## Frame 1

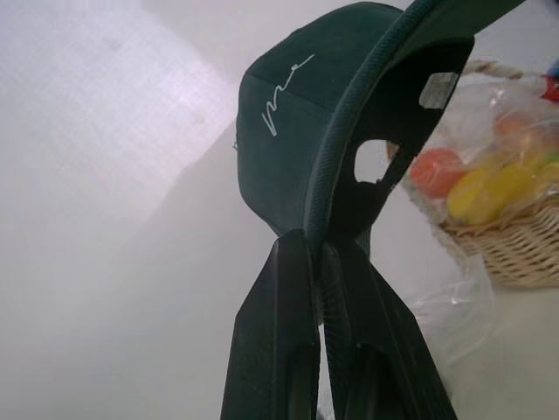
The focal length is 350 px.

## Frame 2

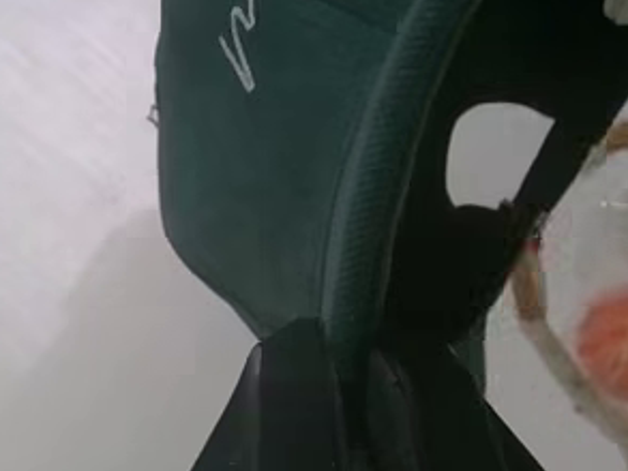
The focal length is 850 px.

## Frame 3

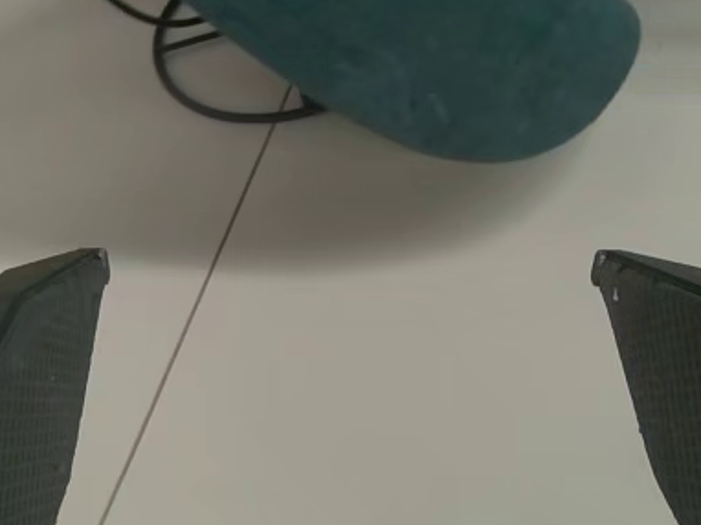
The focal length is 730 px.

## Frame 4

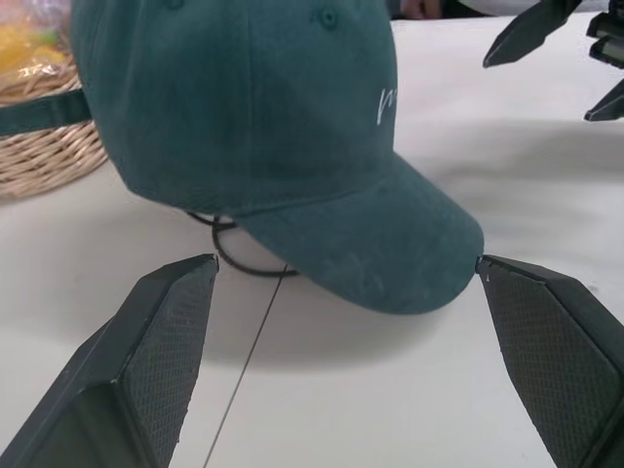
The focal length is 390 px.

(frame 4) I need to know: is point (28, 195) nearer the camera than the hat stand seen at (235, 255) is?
No.

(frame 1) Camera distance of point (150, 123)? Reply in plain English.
I'd say 0.454 metres.

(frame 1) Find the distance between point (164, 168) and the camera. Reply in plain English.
Maybe 0.458 metres.

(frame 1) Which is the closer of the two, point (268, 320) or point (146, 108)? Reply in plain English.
Closer: point (268, 320)

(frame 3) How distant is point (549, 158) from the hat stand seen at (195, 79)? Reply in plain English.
0.139 metres or so.

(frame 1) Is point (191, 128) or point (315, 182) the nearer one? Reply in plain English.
The nearer one is point (315, 182).

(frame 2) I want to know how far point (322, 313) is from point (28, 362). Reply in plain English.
About 0.447 metres apart.

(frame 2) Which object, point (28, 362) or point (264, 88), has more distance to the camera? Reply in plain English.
Point (28, 362) is farther.

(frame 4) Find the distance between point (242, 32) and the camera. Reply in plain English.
Roughly 0.138 metres.

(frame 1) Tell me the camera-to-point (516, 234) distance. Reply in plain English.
It's roughly 0.335 metres from the lens.

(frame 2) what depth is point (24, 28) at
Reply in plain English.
Roughly 0.515 metres from the viewpoint.

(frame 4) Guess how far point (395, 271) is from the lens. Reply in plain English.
Its depth is about 0.191 metres.

